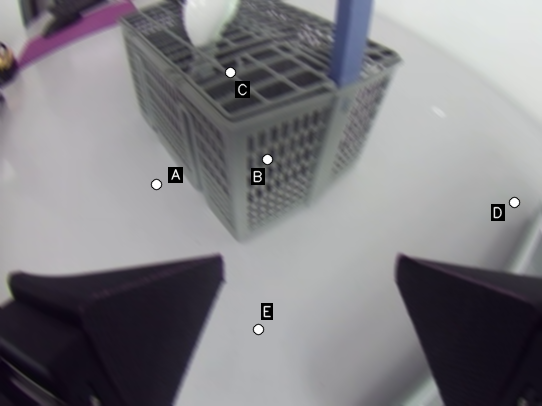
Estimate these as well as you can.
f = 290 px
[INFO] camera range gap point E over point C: 3.7 centimeters
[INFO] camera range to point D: 25.5 centimeters
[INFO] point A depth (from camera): 24.7 centimeters
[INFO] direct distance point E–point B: 11.3 centimeters
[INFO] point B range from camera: 15.7 centimeters
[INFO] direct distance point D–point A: 39.8 centimeters
